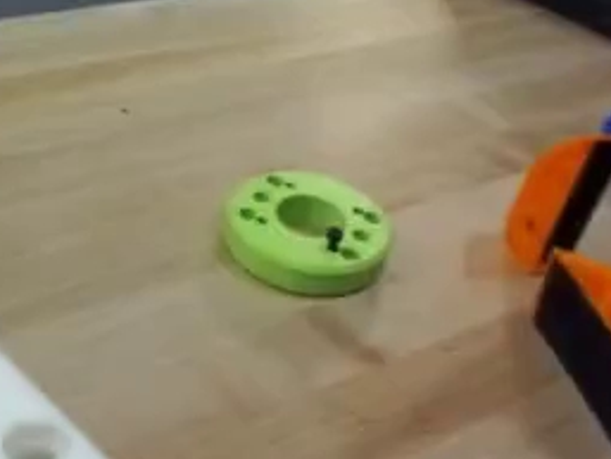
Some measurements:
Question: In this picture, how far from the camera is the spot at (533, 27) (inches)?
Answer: I'd estimate 32.0 in.

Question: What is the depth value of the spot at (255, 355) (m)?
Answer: Looks like 0.410 m.

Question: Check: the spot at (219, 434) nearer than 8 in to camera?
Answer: no

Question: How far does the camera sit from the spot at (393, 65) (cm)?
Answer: 69.7 cm or so.

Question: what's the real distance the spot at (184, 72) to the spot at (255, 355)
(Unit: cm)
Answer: Just about 28.2 cm.

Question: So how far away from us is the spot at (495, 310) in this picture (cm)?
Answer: The depth is 47.7 cm.

